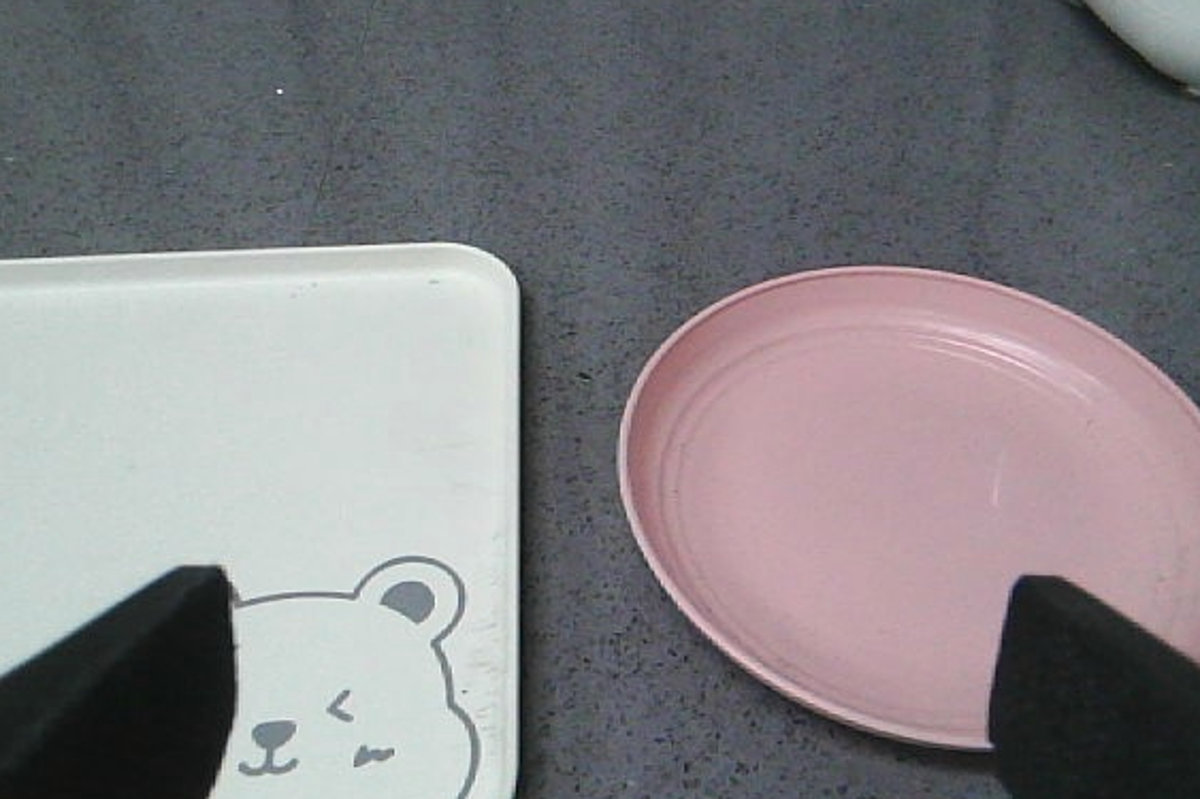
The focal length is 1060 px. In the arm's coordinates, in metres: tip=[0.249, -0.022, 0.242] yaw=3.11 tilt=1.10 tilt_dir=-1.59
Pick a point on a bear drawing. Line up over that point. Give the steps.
Bear drawing: pixel (354, 746)
Going straight down, the gripper lands: below the picture
Error right in the picture ≈ -0.077 m
Error up in the picture ≈ 0.067 m
Picture right, in the arm's axes = (cos(yaw), sin(yaw)) = (cos(3.11), sin(3.11)) = (-1.000, 0.032)
Picture up, in the arm's axes = (-sin(yaw), cos(yaw)) = (-0.032, -1.000)
Move = error right × picture right + error up × picture up = -0.077 × (-1.000, 0.032) + 0.067 × (-0.032, -1.000) = (0.075, -0.069) m
Target = tip + move = (0.249, -0.022) + (0.075, -0.069) = (0.324, -0.091) m
Distance to move = √(0.075² + (-0.069)²) = 0.102 m
Lined up already (within 0.02 m)? 0.102 ≥ 0.02, so no
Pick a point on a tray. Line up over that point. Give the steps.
Tray: pixel (293, 418)
Going straight down, the gripper lands: below the picture
Error right in the picture ≈ -0.124 m
Error up in the picture ≈ 0.192 m
Picture right, in the arm's axes = (cos(yaw), sin(yaw)) = (cos(3.11), sin(3.11)) = (-1.000, 0.032)
Picture up, in the arm's axes = (-sin(yaw), cos(yaw)) = (-0.032, -1.000)
Move = error right × picture right + error up × picture up = -0.124 × (-1.000, 0.032) + 0.192 × (-0.032, -1.000) = (0.118, -0.196) m
Target = tip + move = (0.249, -0.022) + (0.118, -0.196) = (0.367, -0.218) m
Distance to move = √(0.118² + (-0.196)²) = 0.229 m
Lined up already (within 0.02 m)? 0.229 ≥ 0.02, so no
